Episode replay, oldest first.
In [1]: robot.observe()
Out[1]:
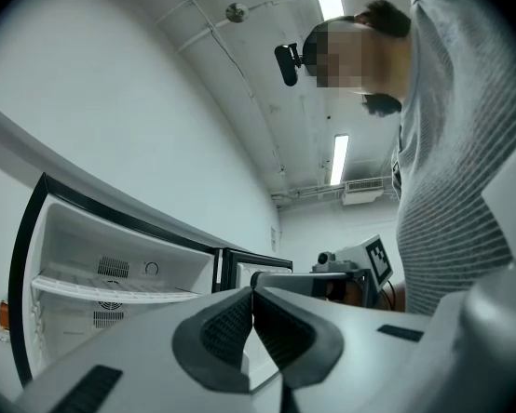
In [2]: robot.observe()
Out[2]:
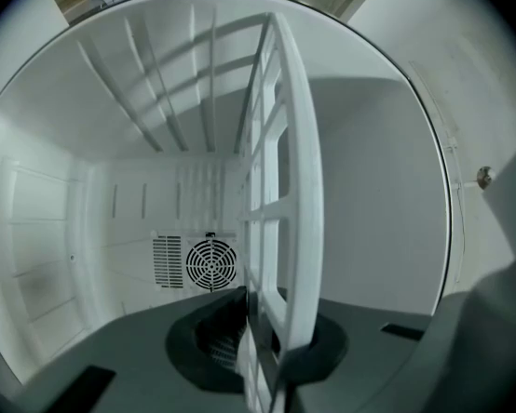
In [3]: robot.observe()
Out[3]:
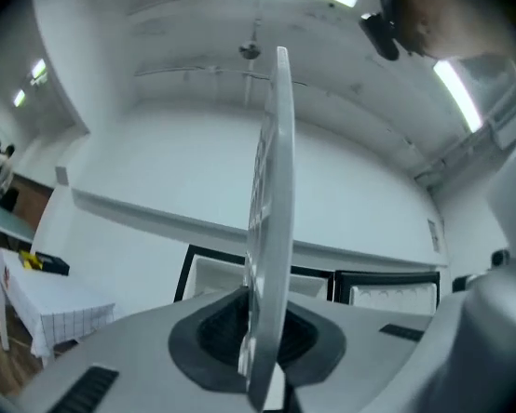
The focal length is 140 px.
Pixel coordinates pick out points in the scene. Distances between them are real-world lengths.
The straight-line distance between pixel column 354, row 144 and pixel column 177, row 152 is 7.3 ft.
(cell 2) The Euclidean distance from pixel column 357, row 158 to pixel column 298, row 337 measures 0.7 ft.
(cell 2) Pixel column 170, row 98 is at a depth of 0.3 ft.
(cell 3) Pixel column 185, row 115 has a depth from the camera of 4.8 ft.
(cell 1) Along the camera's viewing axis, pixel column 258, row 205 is 8.2 ft out.
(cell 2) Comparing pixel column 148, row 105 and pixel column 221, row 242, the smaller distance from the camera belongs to pixel column 148, row 105.
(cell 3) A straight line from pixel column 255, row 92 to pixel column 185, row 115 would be 2.9 ft long.
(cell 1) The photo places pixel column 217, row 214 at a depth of 4.5 ft.
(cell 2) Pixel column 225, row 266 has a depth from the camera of 0.7 ft.
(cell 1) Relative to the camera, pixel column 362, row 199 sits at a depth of 10.7 ft.
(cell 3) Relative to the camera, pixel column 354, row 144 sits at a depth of 5.7 ft.
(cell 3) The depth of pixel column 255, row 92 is 4.9 ft.
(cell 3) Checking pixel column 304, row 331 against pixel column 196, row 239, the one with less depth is pixel column 304, row 331.
